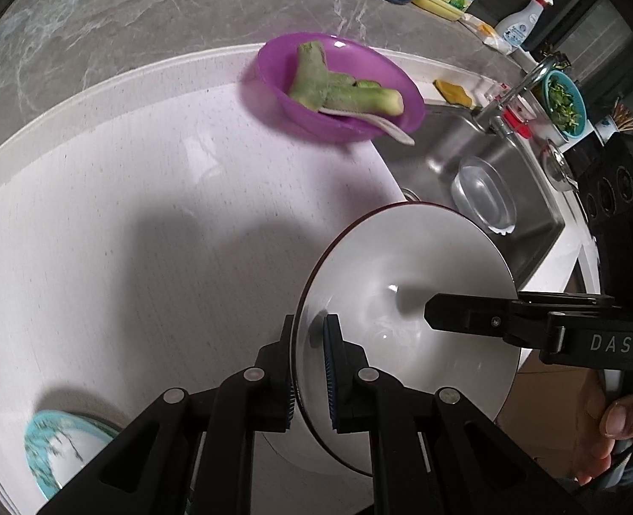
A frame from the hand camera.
How long would a straight line from the spot at (163, 210) to the spot at (238, 136) be in cm? A rough figure will do. Format: JSON

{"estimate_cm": 13}

Please compare the spot at (143, 231) and the spot at (447, 80) and say which is nearer to the camera. Format: JSON

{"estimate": "spot at (143, 231)"}

Which one is closer up, the spot at (163, 210) or the spot at (238, 136)? Format: JSON

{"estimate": "spot at (163, 210)"}

